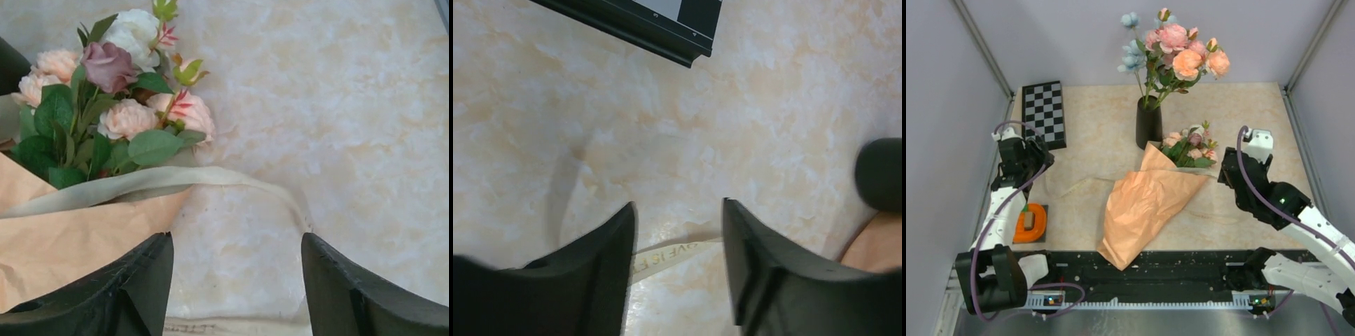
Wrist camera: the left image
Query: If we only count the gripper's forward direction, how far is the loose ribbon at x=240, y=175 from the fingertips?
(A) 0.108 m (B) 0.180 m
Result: (B) 0.180 m
